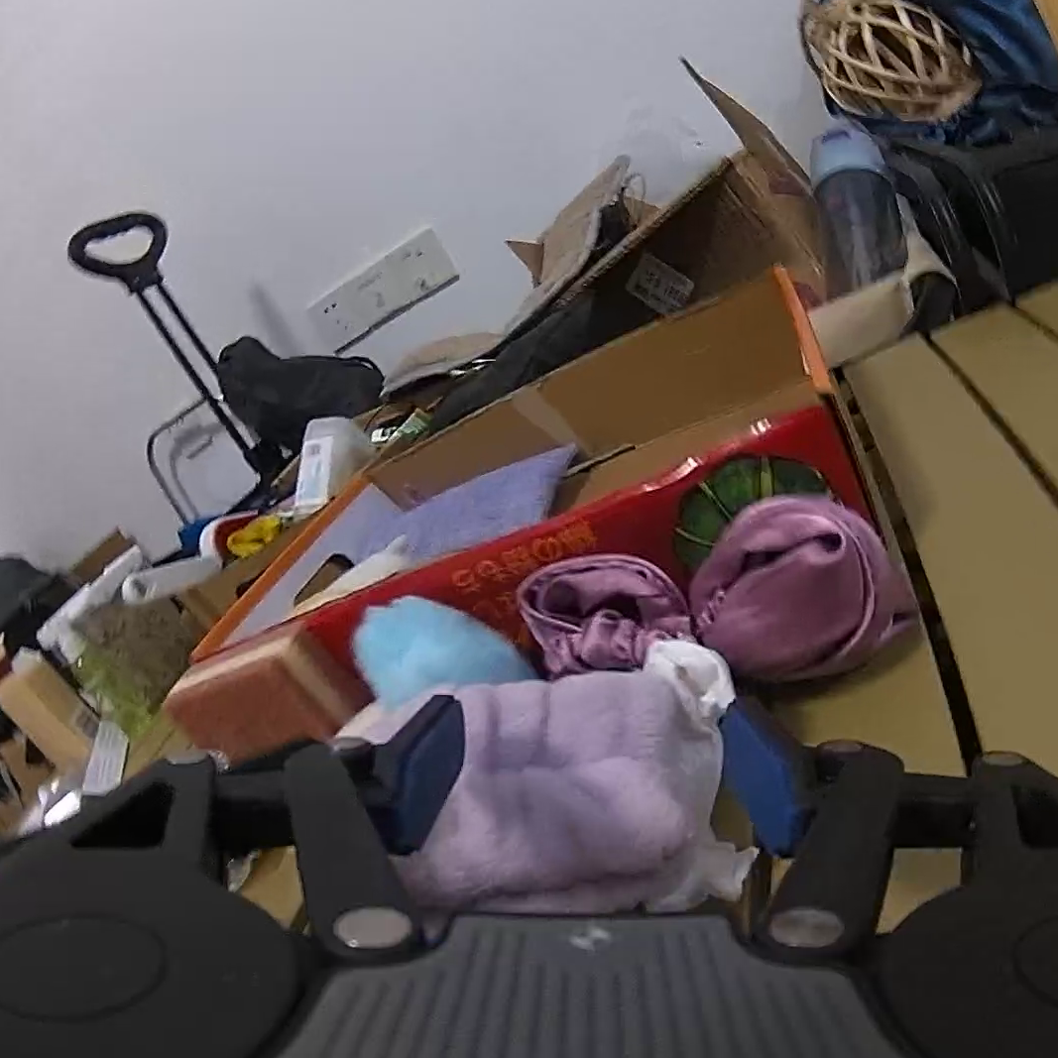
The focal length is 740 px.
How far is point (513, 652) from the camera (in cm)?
22.0
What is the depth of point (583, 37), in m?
0.800
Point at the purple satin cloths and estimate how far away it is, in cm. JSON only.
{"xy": [791, 594], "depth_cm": 18.5}
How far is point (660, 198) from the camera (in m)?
0.834
